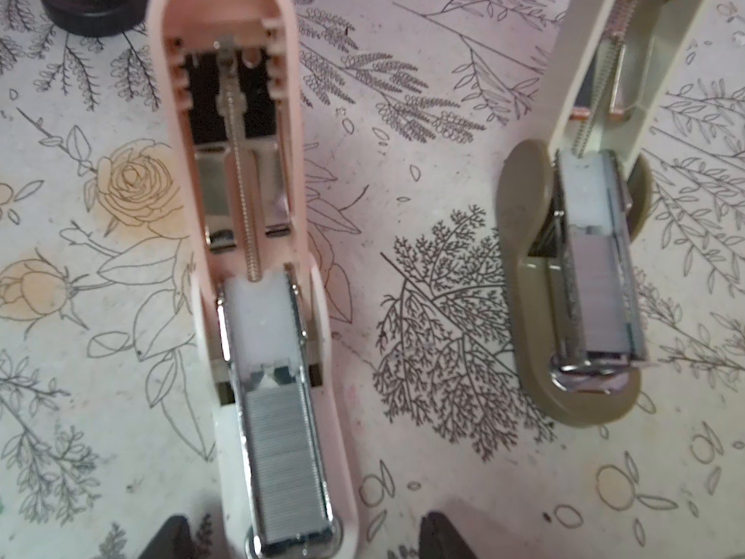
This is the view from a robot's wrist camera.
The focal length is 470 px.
**Sorting the beige stapler at pixel 586,274 and the pink stapler at pixel 260,274 by pixel x in descending order, which comes first, the pink stapler at pixel 260,274 or the beige stapler at pixel 586,274?**
the beige stapler

**Nudge the pink stapler at pixel 260,274 a little leftward in the picture: are the beige stapler at pixel 586,274 and the pink stapler at pixel 260,274 then further apart or closer together?**
further apart

